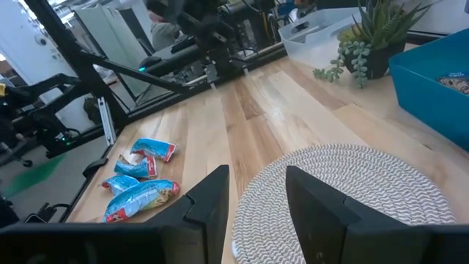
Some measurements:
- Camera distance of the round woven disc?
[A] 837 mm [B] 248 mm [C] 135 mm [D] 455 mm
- [B] 248 mm
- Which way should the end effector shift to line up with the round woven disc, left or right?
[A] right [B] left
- [A] right
